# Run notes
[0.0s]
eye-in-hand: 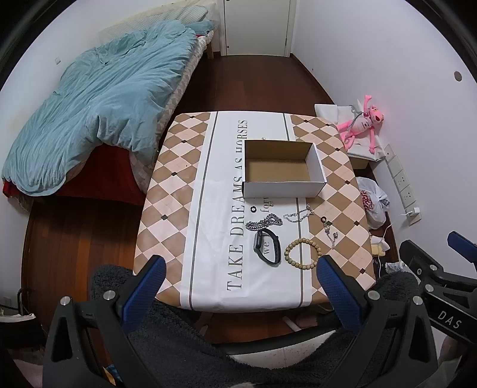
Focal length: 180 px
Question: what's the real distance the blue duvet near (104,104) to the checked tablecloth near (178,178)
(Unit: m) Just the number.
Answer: 0.352

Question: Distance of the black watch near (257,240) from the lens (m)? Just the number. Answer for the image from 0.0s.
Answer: 0.361

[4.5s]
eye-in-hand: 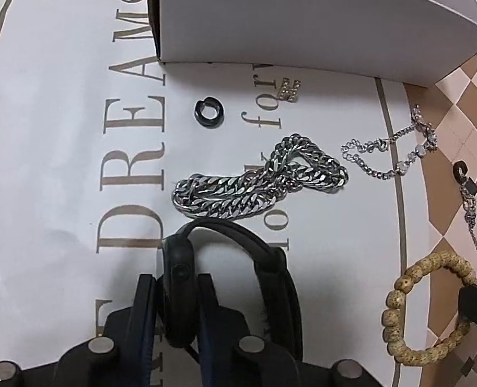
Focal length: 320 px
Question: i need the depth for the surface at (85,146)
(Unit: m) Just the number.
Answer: 0.130

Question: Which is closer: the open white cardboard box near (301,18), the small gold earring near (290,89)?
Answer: open white cardboard box

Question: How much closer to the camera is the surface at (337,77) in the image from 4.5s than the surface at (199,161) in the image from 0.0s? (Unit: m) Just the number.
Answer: 0.306

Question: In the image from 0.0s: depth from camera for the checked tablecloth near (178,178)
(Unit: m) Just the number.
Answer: 0.450

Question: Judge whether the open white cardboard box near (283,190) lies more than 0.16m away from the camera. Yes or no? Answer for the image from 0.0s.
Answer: Yes.

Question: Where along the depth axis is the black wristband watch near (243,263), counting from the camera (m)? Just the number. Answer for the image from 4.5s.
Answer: 0.135

